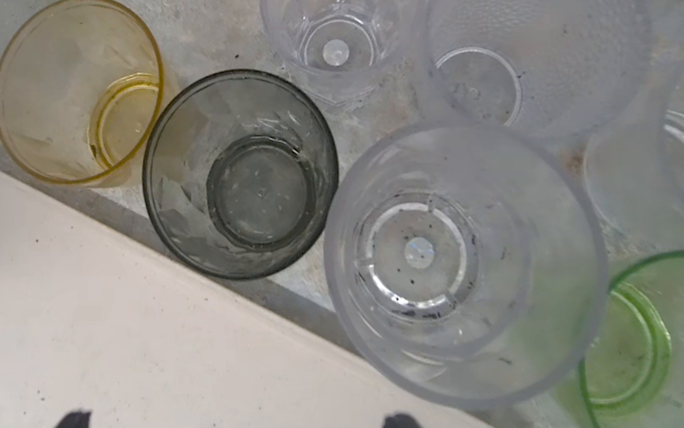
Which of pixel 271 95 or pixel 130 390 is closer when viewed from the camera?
pixel 271 95

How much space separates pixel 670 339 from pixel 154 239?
0.235 metres

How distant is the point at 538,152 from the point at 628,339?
0.123 metres

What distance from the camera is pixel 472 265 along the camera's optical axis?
0.259 metres

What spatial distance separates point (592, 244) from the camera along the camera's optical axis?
0.592 ft

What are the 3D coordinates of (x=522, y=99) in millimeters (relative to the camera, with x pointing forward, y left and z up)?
(267, -82, 52)

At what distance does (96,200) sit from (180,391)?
101 millimetres

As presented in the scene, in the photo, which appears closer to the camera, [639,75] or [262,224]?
[639,75]

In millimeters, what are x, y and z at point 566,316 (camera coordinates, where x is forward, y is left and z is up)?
(192, -69, -29)

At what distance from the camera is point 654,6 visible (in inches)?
10.92

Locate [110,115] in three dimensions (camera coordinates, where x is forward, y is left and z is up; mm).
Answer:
(261, 126, 49)

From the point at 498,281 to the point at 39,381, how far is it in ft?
0.743

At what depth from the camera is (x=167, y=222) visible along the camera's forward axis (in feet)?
0.638

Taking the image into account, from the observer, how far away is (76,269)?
0.847 feet

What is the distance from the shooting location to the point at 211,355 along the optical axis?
0.847ft

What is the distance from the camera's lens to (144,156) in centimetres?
18.7

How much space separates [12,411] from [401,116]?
243 millimetres

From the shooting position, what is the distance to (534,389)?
0.575ft

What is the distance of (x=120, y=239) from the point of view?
25.6 centimetres

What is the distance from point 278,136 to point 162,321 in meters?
0.104

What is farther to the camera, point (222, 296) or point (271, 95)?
point (222, 296)
